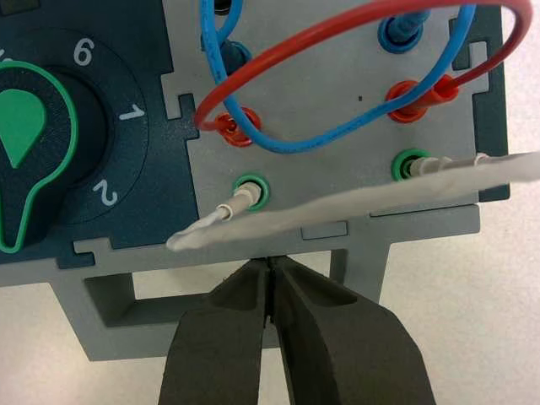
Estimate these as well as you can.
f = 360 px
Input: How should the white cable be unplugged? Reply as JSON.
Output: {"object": "white cable", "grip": "plug body", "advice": "pull the plug straight out of its socket, not by the wire"}
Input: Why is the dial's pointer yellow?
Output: The pointer on the dial is green, not yellow.
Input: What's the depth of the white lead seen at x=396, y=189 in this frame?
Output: It's roughly 12.7 cm from the lens.
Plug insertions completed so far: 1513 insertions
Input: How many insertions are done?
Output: 1513 insertions
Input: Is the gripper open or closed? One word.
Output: Closed
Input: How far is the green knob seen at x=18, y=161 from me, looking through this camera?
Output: The green knob seen at x=18, y=161 sits about 11.3 cm away.
